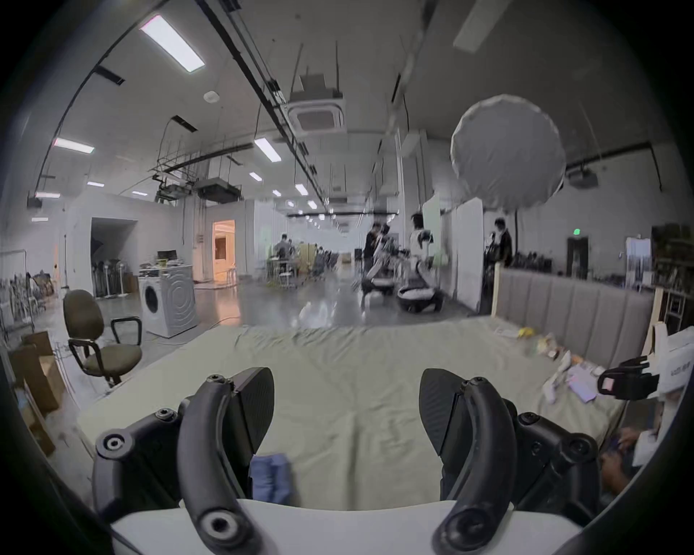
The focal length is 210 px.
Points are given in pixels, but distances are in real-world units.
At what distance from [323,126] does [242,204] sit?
15.730ft

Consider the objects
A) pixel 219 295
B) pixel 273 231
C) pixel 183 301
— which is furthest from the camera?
pixel 273 231

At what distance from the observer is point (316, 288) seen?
17.875 ft

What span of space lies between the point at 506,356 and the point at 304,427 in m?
0.88

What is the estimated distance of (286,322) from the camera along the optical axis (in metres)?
2.85

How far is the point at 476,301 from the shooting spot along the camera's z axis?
9.207 feet

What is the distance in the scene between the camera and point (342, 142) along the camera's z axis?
249.36 inches

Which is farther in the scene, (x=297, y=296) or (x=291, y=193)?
(x=291, y=193)

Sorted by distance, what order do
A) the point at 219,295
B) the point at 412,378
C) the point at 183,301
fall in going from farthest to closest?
the point at 219,295 → the point at 183,301 → the point at 412,378

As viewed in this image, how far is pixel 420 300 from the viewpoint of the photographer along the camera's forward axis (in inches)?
117.52

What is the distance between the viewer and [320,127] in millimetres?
3078

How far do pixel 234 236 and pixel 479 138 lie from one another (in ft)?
24.79

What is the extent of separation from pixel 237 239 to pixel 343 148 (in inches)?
201.04

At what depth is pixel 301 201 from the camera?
7.46 m

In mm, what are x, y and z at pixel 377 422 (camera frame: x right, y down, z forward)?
(83, 391, 467)

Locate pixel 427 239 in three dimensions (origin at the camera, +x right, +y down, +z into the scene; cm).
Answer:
(120.9, -59.6, 292.2)

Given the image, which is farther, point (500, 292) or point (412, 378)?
point (500, 292)

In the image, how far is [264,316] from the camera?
10.175ft

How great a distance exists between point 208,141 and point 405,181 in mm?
6701

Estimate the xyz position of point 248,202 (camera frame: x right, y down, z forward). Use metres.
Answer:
(-3.510, -2.715, 6.508)

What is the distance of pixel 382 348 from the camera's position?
940 millimetres

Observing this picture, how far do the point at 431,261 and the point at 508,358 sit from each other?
8.781 ft
